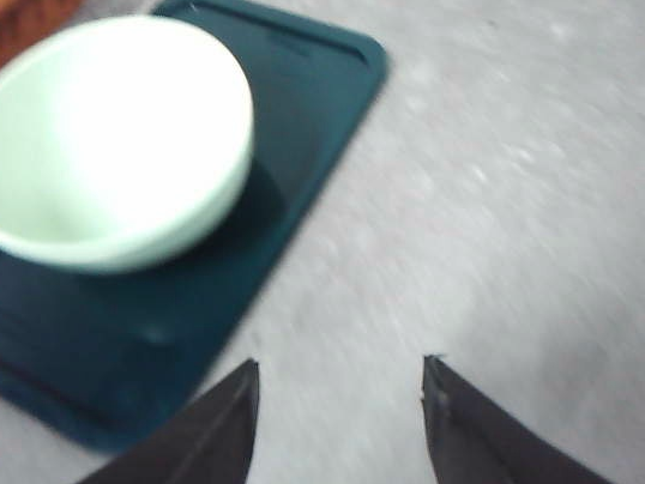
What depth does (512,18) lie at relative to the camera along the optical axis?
334mm

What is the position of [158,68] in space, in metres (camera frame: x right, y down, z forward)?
(-0.084, -0.089, 0.284)

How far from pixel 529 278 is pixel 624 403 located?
0.066 meters

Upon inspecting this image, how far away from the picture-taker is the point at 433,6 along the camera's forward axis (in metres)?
0.344

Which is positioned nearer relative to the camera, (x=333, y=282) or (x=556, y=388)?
(x=556, y=388)

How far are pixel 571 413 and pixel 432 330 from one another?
68 millimetres

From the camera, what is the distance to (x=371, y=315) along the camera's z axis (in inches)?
10.17

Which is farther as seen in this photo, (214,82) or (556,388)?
(214,82)

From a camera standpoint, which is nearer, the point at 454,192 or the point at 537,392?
the point at 537,392

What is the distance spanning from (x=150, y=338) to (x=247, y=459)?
16.2cm

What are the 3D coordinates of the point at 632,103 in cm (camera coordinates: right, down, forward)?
(17.2, -7.7, 29.7)

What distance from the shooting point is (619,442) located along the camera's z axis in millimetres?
223

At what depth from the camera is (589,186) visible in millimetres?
277

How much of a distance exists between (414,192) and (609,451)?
0.485 feet

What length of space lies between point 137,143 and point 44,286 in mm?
88

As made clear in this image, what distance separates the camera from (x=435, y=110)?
30.8 cm

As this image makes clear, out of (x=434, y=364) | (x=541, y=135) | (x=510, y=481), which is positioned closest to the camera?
(x=510, y=481)

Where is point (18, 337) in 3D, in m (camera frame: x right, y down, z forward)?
(-0.146, 0.046, 0.267)

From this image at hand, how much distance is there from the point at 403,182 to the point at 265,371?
0.398 ft

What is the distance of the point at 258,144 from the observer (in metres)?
0.306

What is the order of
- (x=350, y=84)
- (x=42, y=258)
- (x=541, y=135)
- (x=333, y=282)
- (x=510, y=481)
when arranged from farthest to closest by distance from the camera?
1. (x=350, y=84)
2. (x=541, y=135)
3. (x=333, y=282)
4. (x=42, y=258)
5. (x=510, y=481)

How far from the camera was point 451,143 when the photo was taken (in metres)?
0.297

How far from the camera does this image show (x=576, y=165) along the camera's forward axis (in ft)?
0.930
